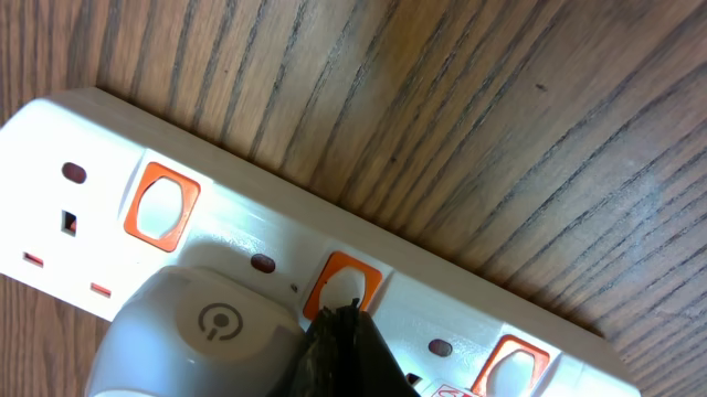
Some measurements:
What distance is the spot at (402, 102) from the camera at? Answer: About 9.5 cm from the camera.
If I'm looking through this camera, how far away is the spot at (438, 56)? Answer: 8.9 cm from the camera.
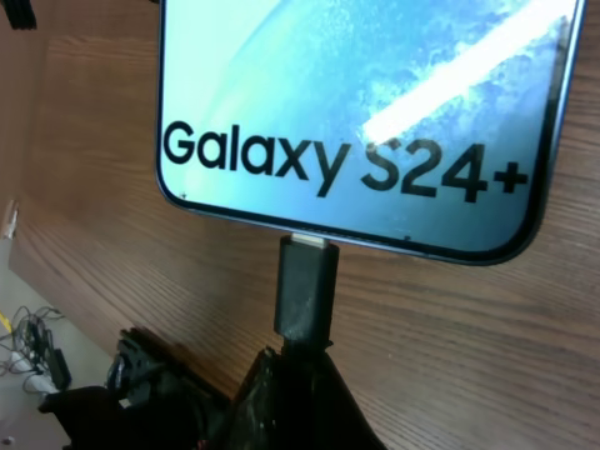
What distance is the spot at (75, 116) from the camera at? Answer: About 63.7 cm from the camera.
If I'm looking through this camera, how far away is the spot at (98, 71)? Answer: 60.6 cm from the camera.
